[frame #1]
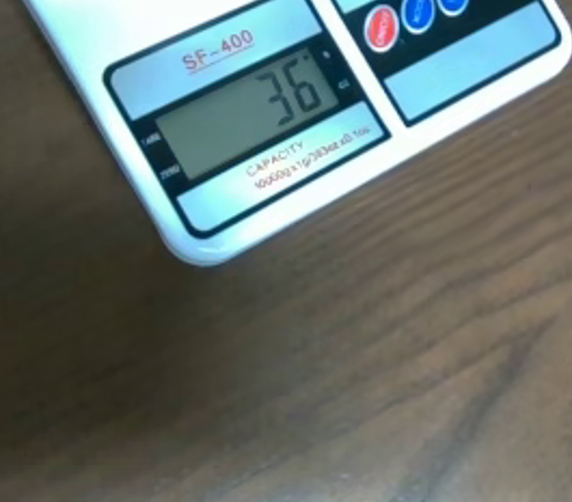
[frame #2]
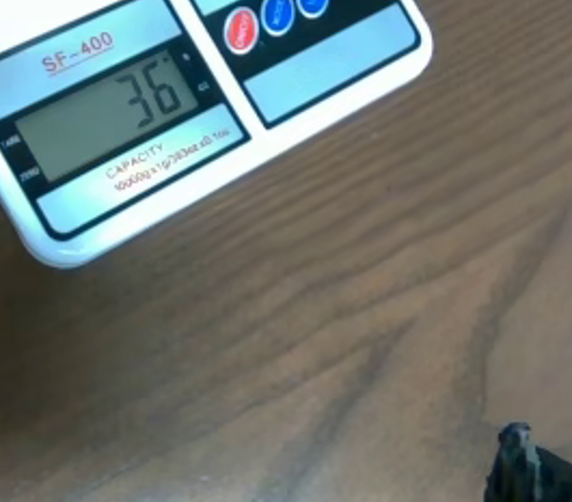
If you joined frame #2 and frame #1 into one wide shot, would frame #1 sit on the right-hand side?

no

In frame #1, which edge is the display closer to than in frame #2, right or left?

right

